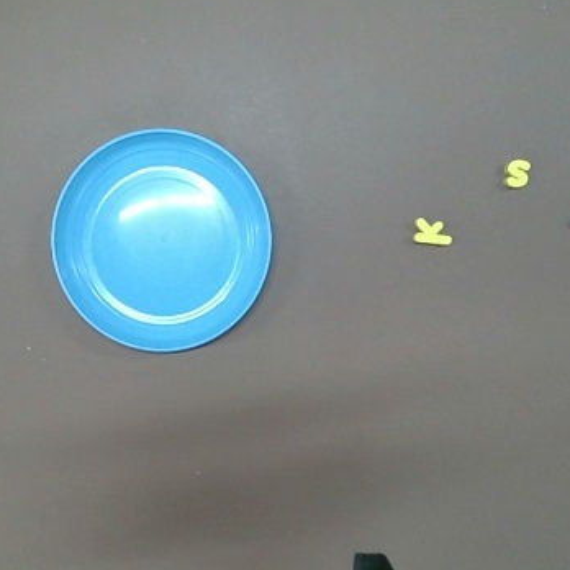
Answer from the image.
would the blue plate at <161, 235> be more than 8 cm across yes
